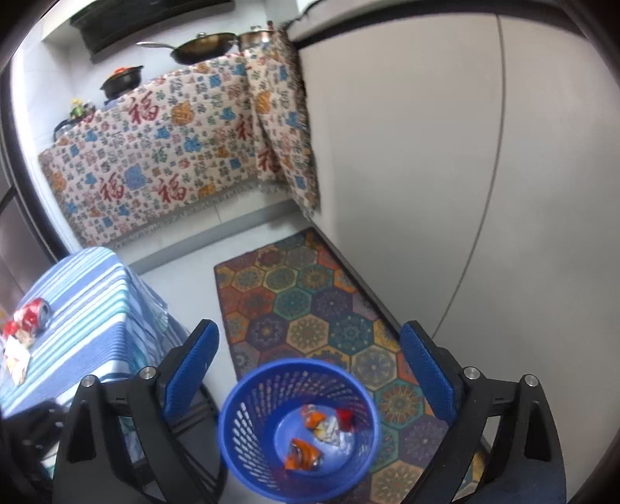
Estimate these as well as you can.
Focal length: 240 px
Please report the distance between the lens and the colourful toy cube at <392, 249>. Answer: I can't see the colourful toy cube here.
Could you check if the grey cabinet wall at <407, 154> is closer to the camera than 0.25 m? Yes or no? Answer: no
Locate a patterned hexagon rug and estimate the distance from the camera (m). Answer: <305, 298>, 0.758 m
